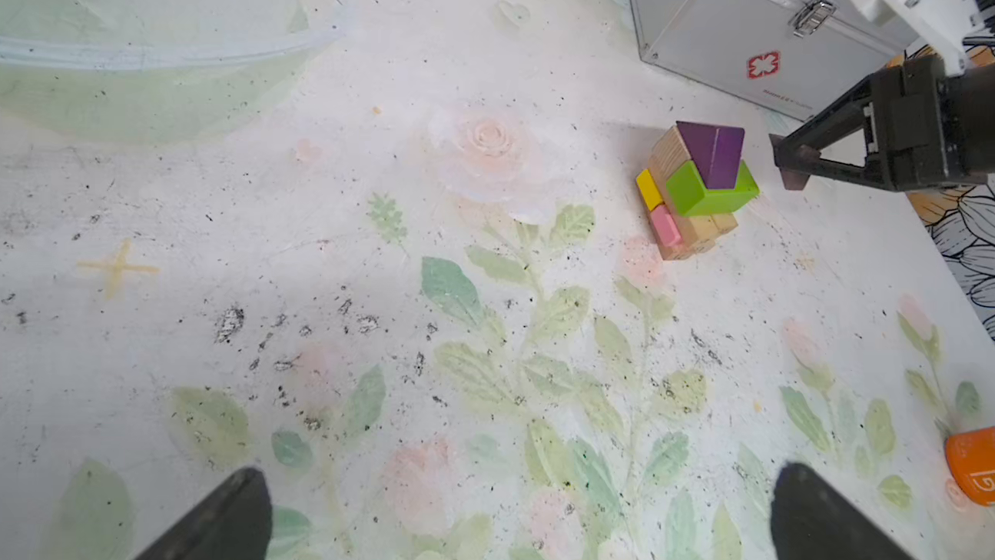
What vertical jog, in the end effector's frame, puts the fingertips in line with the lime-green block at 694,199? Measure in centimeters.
7.8 centimeters down

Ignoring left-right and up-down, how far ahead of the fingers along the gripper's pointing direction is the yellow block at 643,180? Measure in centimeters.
32.8 centimeters

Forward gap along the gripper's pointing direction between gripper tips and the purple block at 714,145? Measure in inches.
11.0 inches

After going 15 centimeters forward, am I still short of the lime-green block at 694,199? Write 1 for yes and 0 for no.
1

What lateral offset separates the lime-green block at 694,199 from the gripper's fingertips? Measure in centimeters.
12.7 centimeters right

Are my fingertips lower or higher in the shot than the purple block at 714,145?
Lower

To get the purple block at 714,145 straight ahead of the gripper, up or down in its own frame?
Down

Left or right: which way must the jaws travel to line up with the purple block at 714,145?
Right

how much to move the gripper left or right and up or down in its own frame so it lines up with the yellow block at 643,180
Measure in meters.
0.102 meters right, 0.088 meters down

